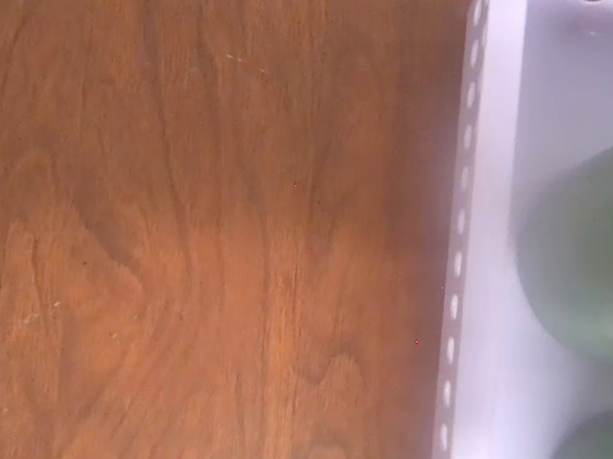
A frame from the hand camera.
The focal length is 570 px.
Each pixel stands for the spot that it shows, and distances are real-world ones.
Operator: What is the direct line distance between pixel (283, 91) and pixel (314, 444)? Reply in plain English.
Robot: The vector from pixel (283, 91) to pixel (314, 444) has a length of 5.2 in.
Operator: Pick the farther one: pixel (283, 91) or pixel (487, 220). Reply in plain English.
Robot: As for pixel (283, 91) and pixel (487, 220), the farther away is pixel (283, 91).
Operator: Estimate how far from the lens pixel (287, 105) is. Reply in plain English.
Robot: The depth of pixel (287, 105) is 9.2 in.
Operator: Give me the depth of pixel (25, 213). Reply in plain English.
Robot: The distance from the camera to pixel (25, 213) is 9.1 in.
